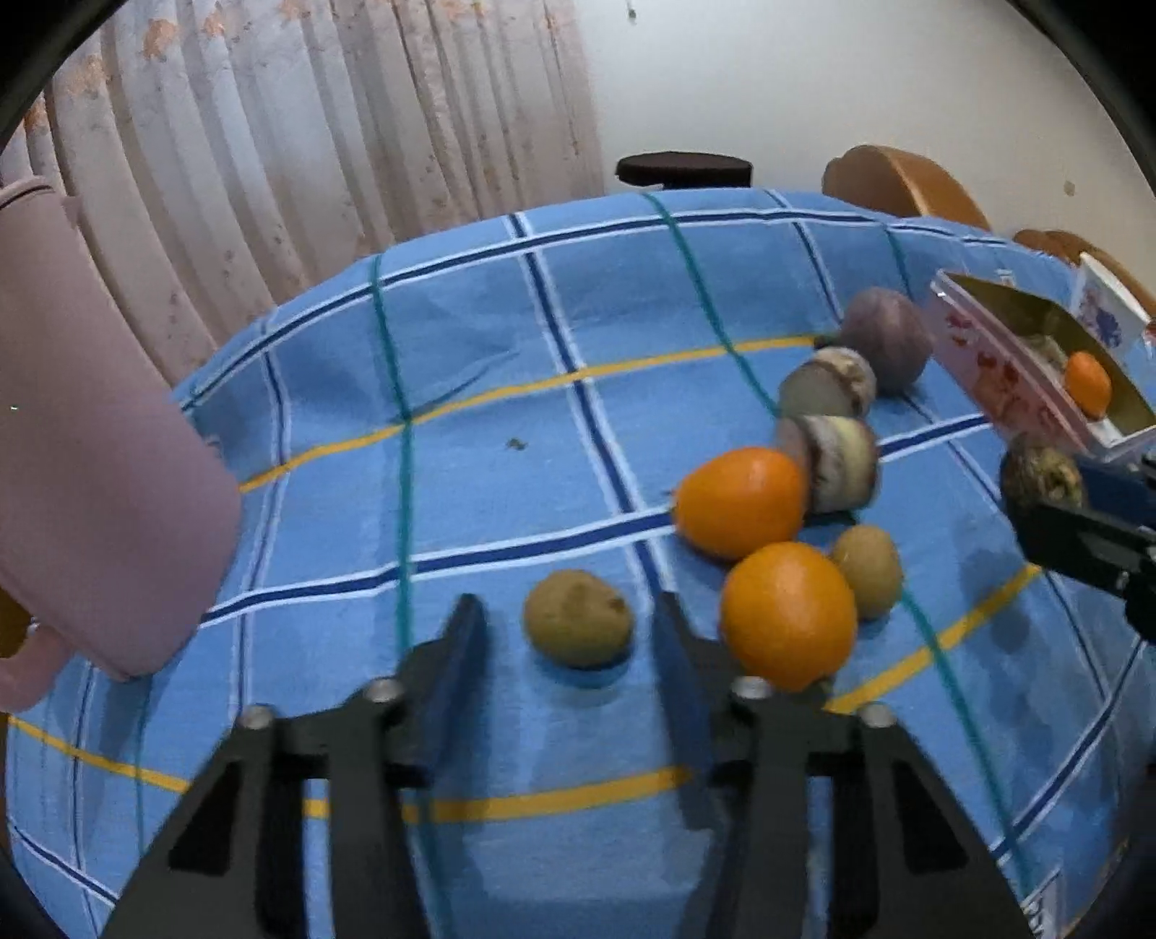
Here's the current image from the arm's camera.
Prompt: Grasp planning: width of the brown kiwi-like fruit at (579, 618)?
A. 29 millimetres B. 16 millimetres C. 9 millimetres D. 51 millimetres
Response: A.

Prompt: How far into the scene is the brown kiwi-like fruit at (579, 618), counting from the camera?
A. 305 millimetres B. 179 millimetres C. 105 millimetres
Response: C.

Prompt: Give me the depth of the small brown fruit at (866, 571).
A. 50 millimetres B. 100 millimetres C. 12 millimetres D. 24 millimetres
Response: B.

